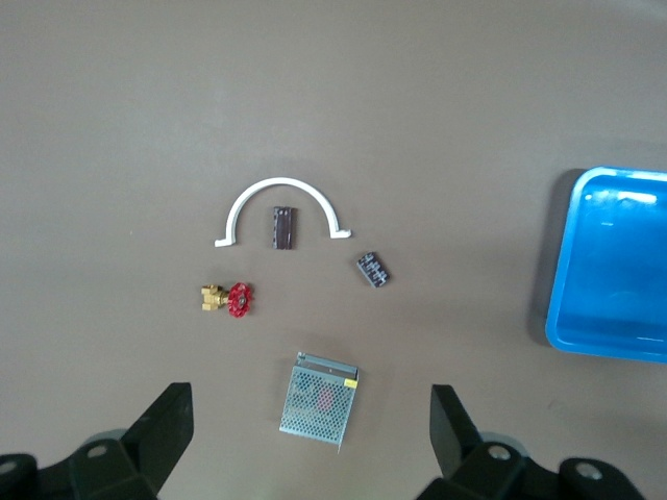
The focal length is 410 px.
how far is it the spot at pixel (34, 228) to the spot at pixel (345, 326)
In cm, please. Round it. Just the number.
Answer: 51
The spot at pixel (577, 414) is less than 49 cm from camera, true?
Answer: No
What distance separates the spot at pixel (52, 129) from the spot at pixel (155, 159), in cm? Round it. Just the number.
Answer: 17
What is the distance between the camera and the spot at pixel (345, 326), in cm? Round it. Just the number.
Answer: 63
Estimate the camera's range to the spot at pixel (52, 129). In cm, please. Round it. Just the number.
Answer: 61
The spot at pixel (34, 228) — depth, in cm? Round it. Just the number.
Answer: 63
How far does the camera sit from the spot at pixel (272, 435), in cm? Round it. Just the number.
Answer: 66
